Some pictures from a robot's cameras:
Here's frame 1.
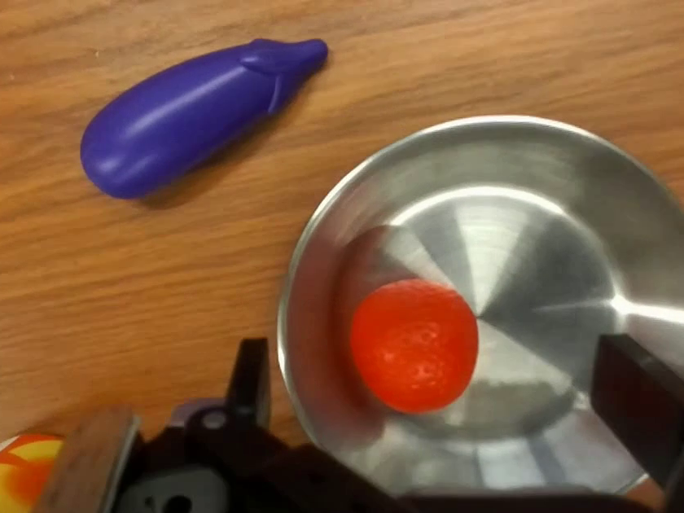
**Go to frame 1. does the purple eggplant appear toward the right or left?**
left

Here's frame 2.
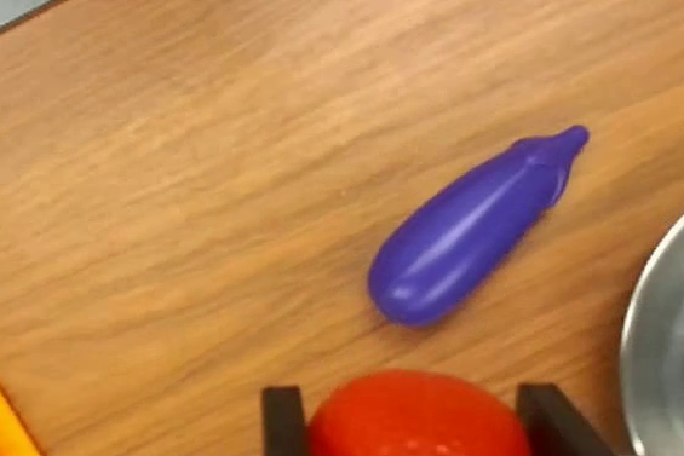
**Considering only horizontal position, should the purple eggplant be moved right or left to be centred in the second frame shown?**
left

